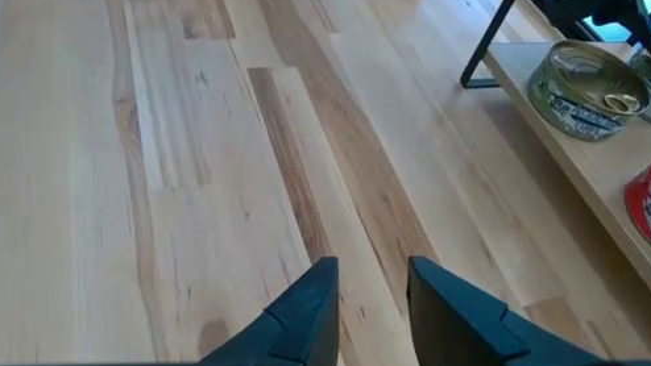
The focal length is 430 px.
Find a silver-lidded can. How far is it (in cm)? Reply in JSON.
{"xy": [587, 90], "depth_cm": 32.4}
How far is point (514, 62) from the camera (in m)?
0.381
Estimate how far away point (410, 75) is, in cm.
40.9
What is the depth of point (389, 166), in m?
0.334
